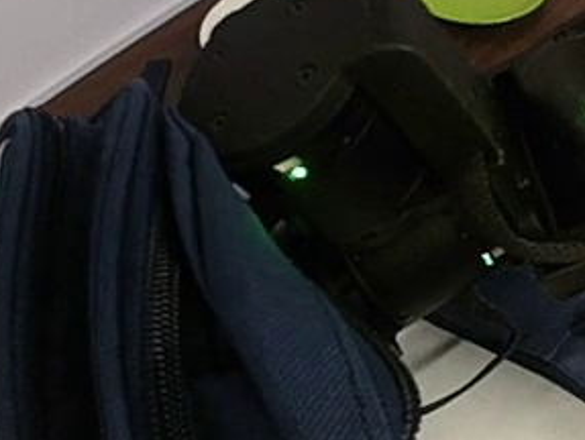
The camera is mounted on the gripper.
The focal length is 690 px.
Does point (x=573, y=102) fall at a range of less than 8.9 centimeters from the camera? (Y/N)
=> N
